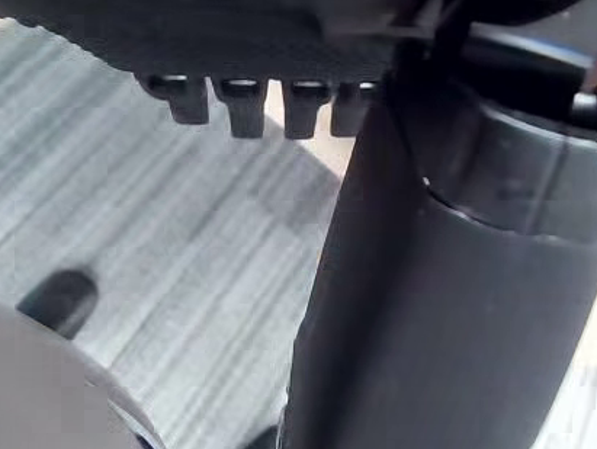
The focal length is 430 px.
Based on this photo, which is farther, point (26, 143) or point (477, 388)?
point (26, 143)

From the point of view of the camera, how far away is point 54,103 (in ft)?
1.788

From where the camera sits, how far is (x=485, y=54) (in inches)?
1.74

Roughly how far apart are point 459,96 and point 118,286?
57.1 centimetres

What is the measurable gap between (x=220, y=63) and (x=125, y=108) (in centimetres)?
56.0

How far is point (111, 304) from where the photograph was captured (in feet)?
1.795

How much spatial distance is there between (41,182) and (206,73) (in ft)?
1.759

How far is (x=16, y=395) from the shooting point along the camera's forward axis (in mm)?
139

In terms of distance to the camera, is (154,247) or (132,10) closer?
(132,10)

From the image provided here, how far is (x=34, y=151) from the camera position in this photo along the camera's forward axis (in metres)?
0.532

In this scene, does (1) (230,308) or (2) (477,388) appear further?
(1) (230,308)

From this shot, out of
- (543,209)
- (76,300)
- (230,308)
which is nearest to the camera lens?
(543,209)

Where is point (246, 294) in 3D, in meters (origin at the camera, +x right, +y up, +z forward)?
(-0.072, -0.095, 0.608)

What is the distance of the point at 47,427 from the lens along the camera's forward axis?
0.137 meters

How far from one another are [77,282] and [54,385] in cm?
41.8

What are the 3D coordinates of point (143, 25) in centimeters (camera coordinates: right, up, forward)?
(-2.0, 2.6, 5.6)

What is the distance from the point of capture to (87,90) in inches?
22.07

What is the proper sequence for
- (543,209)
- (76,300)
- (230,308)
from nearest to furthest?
(543,209) < (76,300) < (230,308)

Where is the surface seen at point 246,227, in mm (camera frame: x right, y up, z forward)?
(-74, -3, 617)

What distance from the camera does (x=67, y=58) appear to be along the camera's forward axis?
1.821 ft

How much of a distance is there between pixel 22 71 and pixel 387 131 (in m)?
0.626

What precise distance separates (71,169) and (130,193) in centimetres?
7.3

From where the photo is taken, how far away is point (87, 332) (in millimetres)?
537
